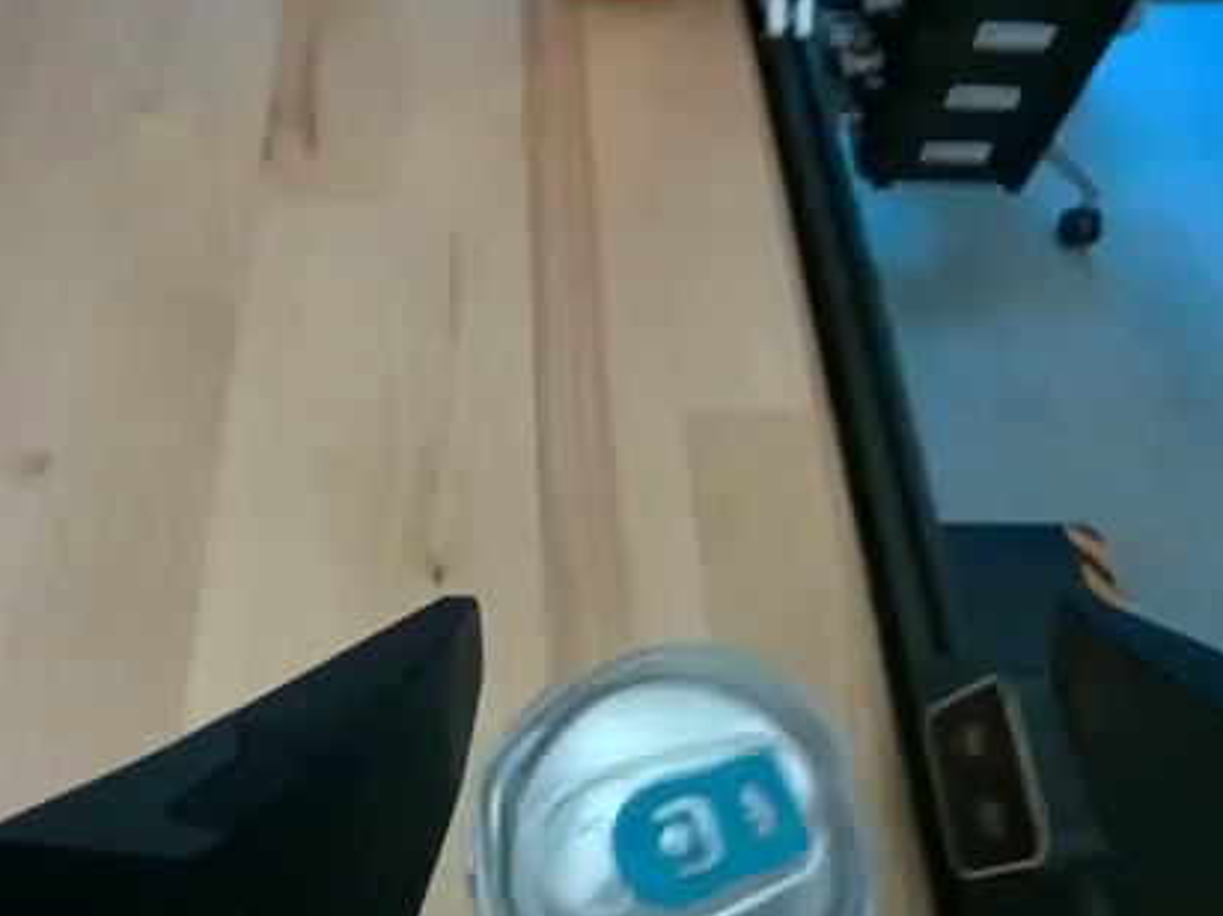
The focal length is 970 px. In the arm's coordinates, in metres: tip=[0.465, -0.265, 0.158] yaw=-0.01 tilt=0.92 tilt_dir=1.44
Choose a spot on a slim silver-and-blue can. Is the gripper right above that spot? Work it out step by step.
Slim silver-and-blue can: at (665, 822)
Where the gripper would land: (718, 707)
Offset right in the picture ≈ -0.008 m
Offset up in the picture ≈ -0.015 m
Picture right, in the arm's axes = (cos(yaw), sin(yaw)) = (cos(-0.01), sin(-0.01)) = (1.000, -0.010)
Picture up, in the arm's axes = (-sin(yaw), cos(yaw)) = (0.010, 1.000)
Move = offset right · picture right + offset up · picture up = -0.008 · (1.000, -0.010) + (-0.015) · (0.010, 1.000) = (-0.008, -0.015) m
Goal = tip + move = (0.465, -0.265) + (-0.008, -0.015) = (0.457, -0.280) m
Distance to move = √((-0.008)² + (-0.015)²) = 0.017 m
Lined up (within 0.02 m)? 0.017 < 0.02, so yes
